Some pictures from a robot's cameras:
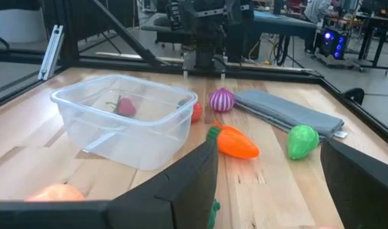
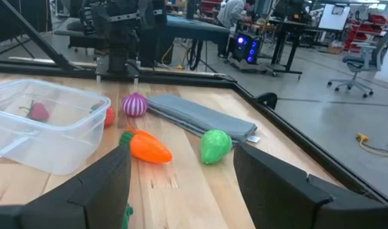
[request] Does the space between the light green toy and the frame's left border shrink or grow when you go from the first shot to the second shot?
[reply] shrink
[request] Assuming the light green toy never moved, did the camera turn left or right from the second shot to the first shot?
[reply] left
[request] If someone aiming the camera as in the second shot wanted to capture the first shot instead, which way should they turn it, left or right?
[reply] left
